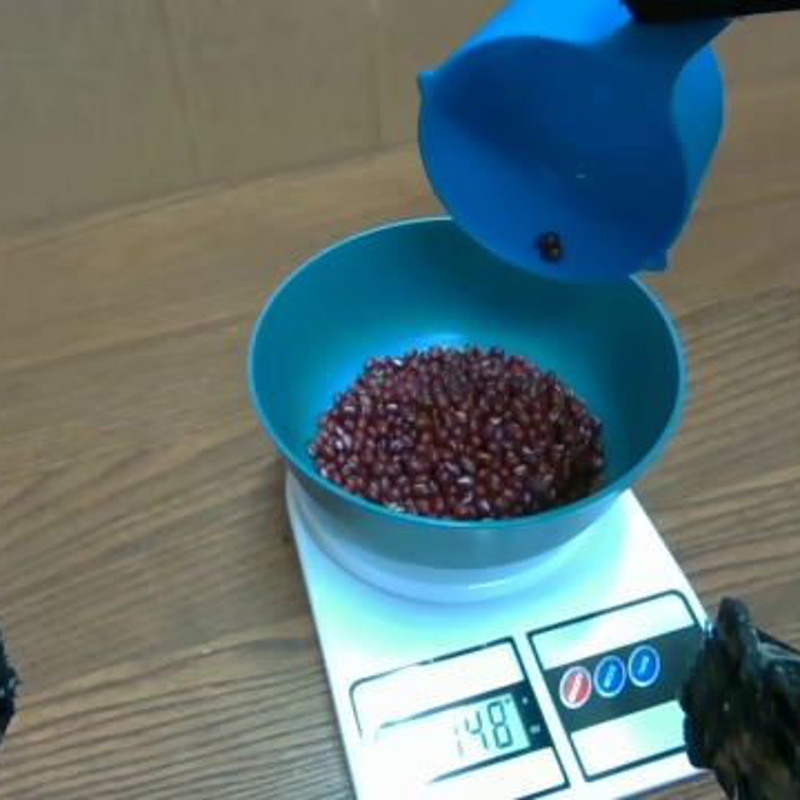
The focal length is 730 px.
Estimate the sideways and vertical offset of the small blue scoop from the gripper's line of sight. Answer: 0.057 m right / 0.060 m up.
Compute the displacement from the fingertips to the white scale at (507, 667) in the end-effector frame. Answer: 0.056 m right / 0.144 m down / 0.136 m forward.
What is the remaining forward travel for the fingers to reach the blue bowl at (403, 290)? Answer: About 0.272 m.
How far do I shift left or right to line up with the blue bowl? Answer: 0.019 m right.
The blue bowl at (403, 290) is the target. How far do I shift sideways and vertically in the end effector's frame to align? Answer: 0.019 m right / 0.035 m down.
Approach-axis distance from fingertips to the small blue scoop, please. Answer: About 0.142 m.
